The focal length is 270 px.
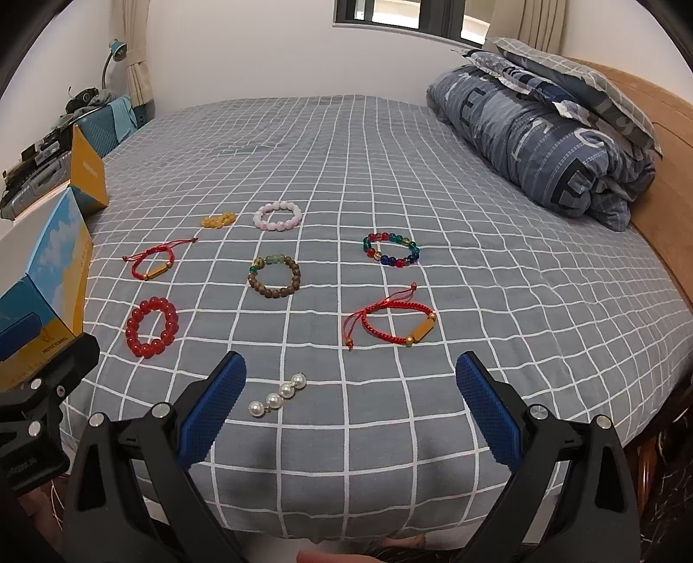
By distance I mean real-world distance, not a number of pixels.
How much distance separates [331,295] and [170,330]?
0.167 meters

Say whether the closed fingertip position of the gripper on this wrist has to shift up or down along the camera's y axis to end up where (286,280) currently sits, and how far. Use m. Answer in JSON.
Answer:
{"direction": "up", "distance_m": 0.038}

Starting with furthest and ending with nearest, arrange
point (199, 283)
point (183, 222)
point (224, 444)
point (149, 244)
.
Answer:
1. point (183, 222)
2. point (149, 244)
3. point (199, 283)
4. point (224, 444)

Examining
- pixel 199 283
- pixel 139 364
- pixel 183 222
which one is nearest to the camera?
pixel 139 364

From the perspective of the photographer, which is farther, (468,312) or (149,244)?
(149,244)

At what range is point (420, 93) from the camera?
0.987 metres

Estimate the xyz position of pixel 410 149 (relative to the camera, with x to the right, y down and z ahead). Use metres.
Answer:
(0.162, -0.378, 0.684)

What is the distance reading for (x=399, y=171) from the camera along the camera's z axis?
544 mm

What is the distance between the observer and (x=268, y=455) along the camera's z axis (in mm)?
150

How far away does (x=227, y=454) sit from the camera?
0.144 m

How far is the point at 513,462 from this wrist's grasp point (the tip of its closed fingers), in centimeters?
8.9

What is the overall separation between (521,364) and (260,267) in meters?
0.291

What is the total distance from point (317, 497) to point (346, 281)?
0.207m

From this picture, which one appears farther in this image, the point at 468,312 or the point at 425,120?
the point at 425,120

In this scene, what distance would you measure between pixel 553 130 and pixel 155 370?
2.587 ft

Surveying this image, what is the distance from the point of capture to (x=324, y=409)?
0.589 feet

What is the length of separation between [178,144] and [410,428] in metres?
1.003

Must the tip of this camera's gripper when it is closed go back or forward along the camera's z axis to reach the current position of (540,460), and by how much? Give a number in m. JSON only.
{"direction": "back", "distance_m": 0.085}

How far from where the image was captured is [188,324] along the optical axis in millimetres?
221

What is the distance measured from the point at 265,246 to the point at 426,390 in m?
0.237

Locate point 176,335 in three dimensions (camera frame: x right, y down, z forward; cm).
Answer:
(-16.9, 5.1, 20.9)

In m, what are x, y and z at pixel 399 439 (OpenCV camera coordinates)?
(0.033, 0.113, 0.166)

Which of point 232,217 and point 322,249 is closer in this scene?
point 322,249

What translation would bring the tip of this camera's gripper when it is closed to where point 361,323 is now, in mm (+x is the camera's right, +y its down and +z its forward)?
(5, 2, 115)

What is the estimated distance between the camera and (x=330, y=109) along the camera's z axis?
2.923ft

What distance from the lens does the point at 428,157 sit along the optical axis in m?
0.649

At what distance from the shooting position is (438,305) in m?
0.266
